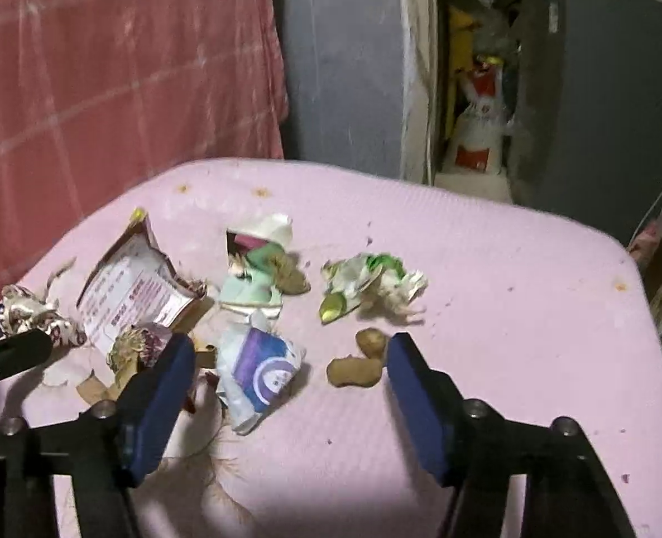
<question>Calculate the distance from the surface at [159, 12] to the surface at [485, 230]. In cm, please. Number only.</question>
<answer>37.2</answer>
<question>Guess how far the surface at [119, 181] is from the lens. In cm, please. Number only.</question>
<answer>29.3</answer>
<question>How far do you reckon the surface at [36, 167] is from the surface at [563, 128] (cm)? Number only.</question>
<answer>105.5</answer>
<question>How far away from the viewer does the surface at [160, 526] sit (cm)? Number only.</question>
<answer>8.0</answer>
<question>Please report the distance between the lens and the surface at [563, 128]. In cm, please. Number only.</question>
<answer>70.7</answer>
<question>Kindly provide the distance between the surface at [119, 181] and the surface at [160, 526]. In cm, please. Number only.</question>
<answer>32.0</answer>
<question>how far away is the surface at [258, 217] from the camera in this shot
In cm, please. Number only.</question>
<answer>23.6</answer>
